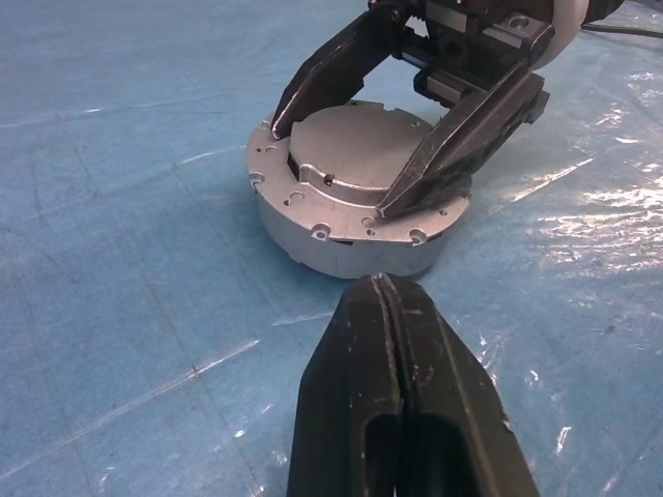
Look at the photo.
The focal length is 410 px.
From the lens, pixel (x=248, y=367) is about 0.145 m away.
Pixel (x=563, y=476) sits 0.138 m from the camera.
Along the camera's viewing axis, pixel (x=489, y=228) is 0.216 m out.
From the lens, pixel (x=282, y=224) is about 0.148 m away.
